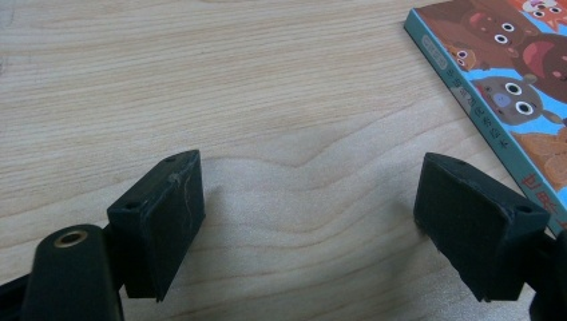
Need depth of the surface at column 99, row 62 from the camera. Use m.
0.136 metres

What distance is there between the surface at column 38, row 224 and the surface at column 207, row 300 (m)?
0.067 metres

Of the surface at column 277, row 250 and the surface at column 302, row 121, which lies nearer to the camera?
the surface at column 277, row 250

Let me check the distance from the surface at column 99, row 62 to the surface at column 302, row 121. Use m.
0.101 metres

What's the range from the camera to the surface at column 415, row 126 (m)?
0.120 metres

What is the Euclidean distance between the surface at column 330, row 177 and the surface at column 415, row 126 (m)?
0.043 metres

